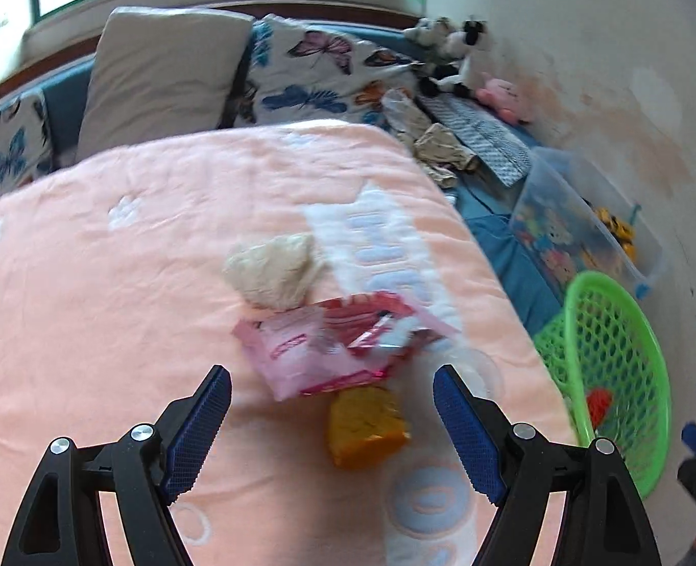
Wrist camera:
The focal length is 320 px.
[request] Give the pixel coordinates of a crumpled beige tissue. Answer 'n/a' if you can't see it.
[reply] (272, 269)
[request] peach blanket visible?
[reply] yes
[request] Using depth, how far is the butterfly cushion located at (311, 77) from the point at (574, 144)? Tell me briefly. Answer 'n/a' if you can't see it.
[reply] Just about 86.1 cm.
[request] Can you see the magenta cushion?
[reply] no
